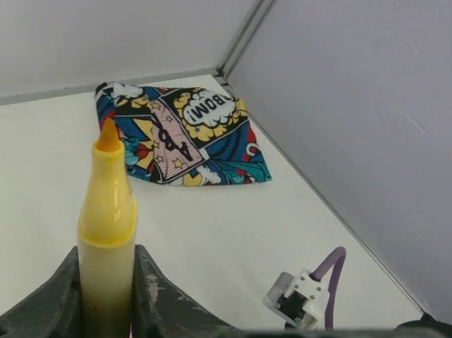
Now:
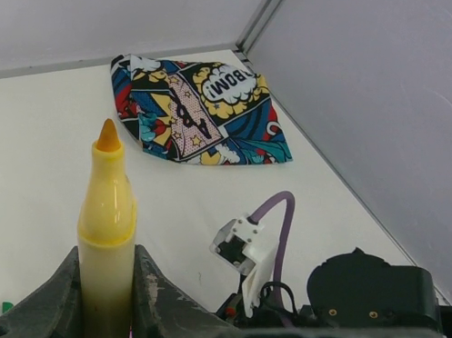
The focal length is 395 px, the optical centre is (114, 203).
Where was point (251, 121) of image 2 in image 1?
[231, 143]
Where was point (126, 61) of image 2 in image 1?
[110, 88]
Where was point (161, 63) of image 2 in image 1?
[143, 89]
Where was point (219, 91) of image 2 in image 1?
[199, 115]
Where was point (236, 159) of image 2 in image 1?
[218, 180]
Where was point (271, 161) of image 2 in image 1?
[251, 181]
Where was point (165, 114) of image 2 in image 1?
[147, 139]
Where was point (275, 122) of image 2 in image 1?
[254, 143]
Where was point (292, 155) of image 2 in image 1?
[271, 175]
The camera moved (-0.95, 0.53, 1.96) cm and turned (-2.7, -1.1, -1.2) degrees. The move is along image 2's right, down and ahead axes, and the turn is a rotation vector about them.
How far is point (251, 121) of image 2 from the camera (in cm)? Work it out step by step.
In image 1: (231, 143)
Lens distortion: small
Without the rotation = (231, 143) rotated by (2.7, 1.1, 1.2) degrees = (242, 126)
Disparity in x = 242 - 251 = -9 px, too small to triangulate
Estimated depth ≈ 65.7 cm
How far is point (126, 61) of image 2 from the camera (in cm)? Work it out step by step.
In image 1: (110, 88)
Lens distortion: small
Without the rotation = (110, 88) rotated by (2.7, 1.1, 1.2) degrees = (120, 68)
Disparity in y = 68 - 61 = 7 px, too small to triangulate
Estimated depth ≈ 63.5 cm
